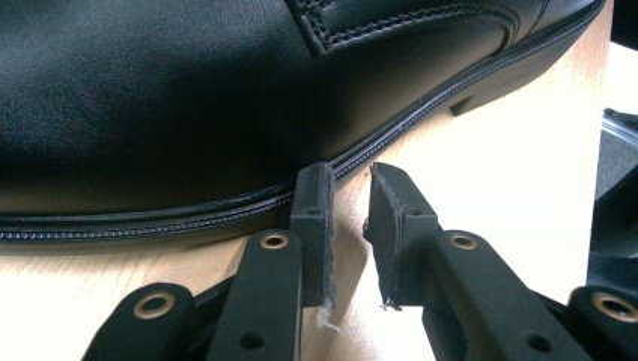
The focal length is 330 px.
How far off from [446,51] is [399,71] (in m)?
0.019

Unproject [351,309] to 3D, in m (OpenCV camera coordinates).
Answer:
(0.011, 0.044, 0.111)

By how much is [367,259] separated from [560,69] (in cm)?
15.6

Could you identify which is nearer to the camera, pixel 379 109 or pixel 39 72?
pixel 39 72

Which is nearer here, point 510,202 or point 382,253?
point 382,253

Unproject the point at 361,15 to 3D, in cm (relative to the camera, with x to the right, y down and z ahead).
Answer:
(1.2, -4.7, 9.2)

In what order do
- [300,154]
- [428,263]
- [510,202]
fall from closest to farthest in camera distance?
[428,263], [300,154], [510,202]

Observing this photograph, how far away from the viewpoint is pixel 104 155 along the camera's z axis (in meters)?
0.087

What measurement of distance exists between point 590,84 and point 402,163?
0.125m

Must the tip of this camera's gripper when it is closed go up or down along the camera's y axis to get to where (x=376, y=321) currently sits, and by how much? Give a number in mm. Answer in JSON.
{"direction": "down", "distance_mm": 46}

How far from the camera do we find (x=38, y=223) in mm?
85

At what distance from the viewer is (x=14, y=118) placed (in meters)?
0.077

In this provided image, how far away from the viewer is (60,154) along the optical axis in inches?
3.26

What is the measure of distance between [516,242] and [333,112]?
3.53 inches

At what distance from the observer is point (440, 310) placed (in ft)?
0.224

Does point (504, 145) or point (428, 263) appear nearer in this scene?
point (428, 263)

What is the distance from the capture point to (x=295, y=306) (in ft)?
0.178

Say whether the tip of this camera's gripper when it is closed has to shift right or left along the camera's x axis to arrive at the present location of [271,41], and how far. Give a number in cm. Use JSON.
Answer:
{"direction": "left", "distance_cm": 2.2}

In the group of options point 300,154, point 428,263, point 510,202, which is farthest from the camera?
point 510,202

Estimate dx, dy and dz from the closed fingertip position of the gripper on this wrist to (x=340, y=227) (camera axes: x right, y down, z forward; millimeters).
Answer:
(-2, 14, 1)

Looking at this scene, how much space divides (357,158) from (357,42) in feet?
0.118

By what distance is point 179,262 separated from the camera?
0.107 metres

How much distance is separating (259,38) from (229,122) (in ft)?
0.080

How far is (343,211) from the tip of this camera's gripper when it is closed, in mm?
9

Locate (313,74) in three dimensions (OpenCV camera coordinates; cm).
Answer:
(-0.2, -3.1, 9.5)

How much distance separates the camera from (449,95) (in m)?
0.127

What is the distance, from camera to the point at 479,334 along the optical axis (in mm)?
52
